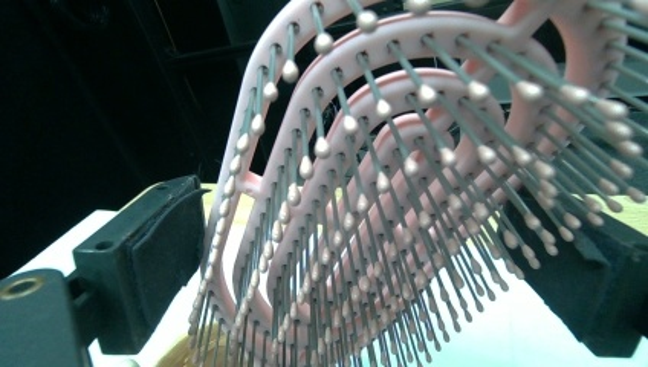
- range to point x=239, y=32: 119.3cm.
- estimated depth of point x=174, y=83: 124.6cm.
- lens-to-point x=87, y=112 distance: 106.5cm.
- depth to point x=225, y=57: 112.3cm.
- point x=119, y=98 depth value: 115.6cm.
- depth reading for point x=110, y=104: 113.1cm.
